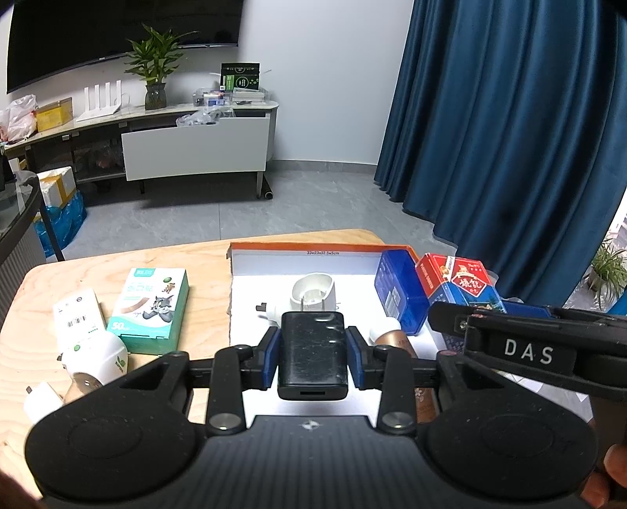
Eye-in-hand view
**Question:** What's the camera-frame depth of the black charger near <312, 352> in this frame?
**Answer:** 13.6 centimeters

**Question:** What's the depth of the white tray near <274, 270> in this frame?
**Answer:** 34.4 centimeters

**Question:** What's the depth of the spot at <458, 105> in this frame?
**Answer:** 103.3 centimeters

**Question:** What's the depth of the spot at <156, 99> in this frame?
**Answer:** 98.6 centimeters

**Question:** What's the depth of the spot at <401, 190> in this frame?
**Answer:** 148.8 centimeters

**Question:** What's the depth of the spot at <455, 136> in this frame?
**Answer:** 112.1 centimeters

